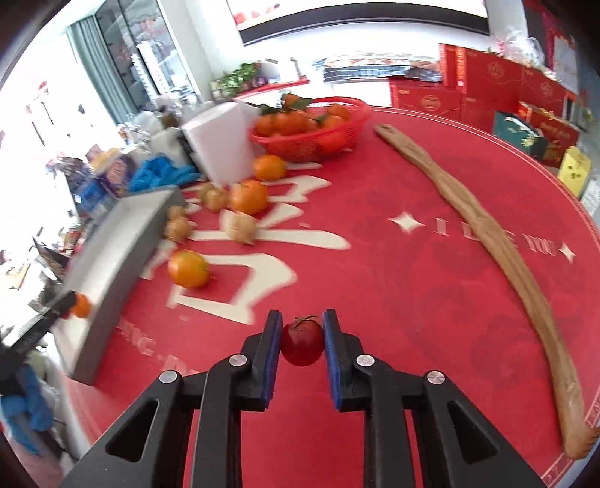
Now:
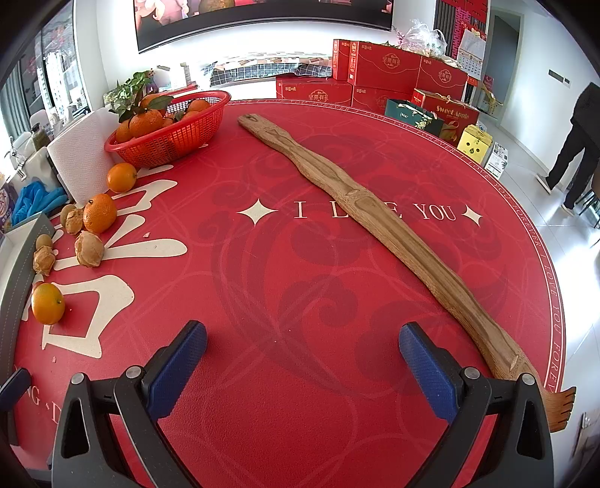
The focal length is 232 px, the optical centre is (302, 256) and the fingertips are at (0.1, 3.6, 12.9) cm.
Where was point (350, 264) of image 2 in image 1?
[474, 279]
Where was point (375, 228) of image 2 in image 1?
[496, 252]
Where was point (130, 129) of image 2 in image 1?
[275, 124]
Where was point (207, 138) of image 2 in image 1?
[351, 144]
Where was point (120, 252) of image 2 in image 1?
[274, 235]
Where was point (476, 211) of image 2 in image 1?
[571, 248]
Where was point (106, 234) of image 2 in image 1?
[256, 217]
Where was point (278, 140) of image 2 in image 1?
[418, 157]
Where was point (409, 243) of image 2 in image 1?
[519, 269]
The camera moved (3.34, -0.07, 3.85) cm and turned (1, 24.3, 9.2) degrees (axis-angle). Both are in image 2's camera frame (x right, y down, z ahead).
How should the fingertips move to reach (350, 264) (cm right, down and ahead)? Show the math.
Same point in image 1: (474, 279)
Lens distortion: too large to triangulate
Estimated depth ≈ 13.9 cm
Right of the camera = (x - centre x) · depth / focal length = (350 - 302) · 13.9 / 232 = 2.9 cm
Down from the camera = (y - centre y) · depth / focal length = (264 - 256) · 13.9 / 232 = 0.5 cm
Offset = (right, down, depth) - fingertips = (2.9, 0.5, 13.9) - (0.1, 3.6, 12.9) = (2.8, -3.1, 1.0) cm
If I closed now, would that point be between the fingertips? no
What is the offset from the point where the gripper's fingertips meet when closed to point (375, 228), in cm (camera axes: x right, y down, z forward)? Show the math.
Same point in image 1: (496, 252)
Lens distortion: too large to triangulate
Estimated depth ≈ 14.8 cm
Right of the camera ≈ 4.9 cm
Down from the camera ≈ -1.9 cm
Offset = (right, down, depth) - fingertips = (4.9, -1.9, 14.8) - (0.1, 3.6, 12.9) = (4.8, -5.5, 1.9) cm
If I closed now, would that point be between the fingertips? no
